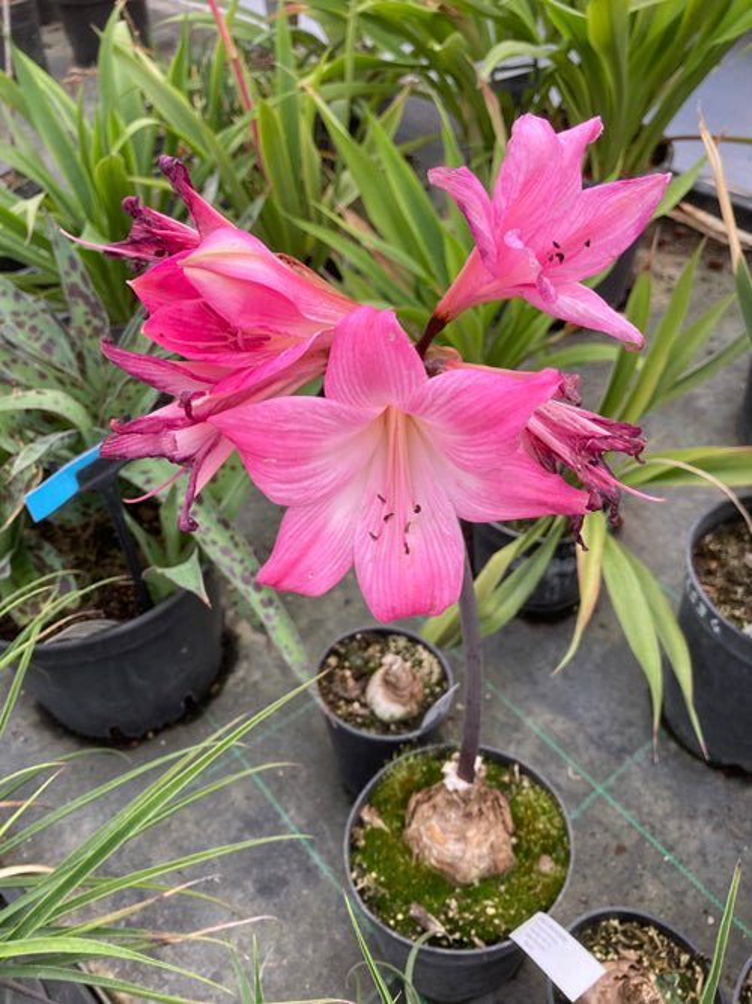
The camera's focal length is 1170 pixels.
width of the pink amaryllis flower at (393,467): 10.7 cm
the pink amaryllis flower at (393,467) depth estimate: 41.3 cm
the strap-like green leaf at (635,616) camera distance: 64.6 cm
